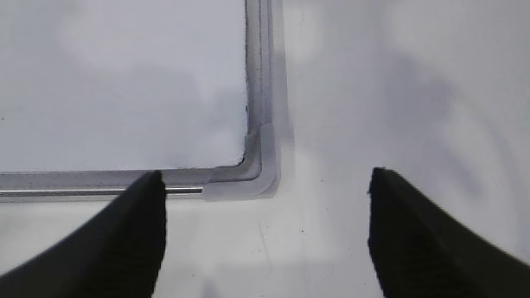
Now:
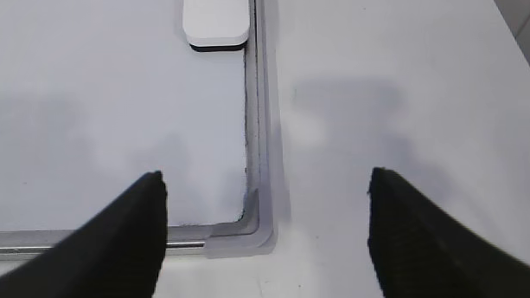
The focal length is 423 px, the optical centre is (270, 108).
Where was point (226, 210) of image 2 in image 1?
[225, 151]
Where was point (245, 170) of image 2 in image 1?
[245, 108]
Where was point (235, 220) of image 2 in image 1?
[235, 164]
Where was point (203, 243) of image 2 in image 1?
[201, 189]
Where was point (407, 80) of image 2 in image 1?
[430, 4]
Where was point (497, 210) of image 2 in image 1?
[516, 153]
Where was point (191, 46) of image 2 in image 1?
out of view
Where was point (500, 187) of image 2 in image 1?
[521, 128]
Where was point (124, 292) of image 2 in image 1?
on the gripper
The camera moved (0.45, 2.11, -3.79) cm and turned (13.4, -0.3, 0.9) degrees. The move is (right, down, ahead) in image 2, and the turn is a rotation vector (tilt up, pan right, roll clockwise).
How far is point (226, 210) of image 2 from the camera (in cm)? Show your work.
Same point in image 1: (225, 151)
Lens distortion: small
Without the rotation = (225, 151) rotated by (-13.4, 0.3, -0.9) degrees = (226, 256)
Disparity in y = 256 - 210 = 46 px
Pixels from centre = 256 - 108 = 148 px
Depth = (focal length * move down - pixels from centre * move ahead) / disparity = (423 * 2.11 - 148 * (-3.79)) / 46 = (892.53 - (-560.92)) / 46 = 1453.45 / 46 = 31.6 cm
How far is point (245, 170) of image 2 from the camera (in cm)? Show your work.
Same point in image 1: (245, 108)
Lens distortion: small
Without the rotation = (245, 108) rotated by (-13.4, 0.3, -0.9) degrees = (247, 209)
Disparity in y = 209 - 170 = 39 px
Pixels from centre = 209 - 108 = 101 px
Depth = (focal length * move down - pixels from centre * move ahead) / disparity = (423 * 2.11 - 101 * (-3.79)) / 39 = (892.53 - (-382.79)) / 39 = 1275.32 / 39 = 32.7 cm
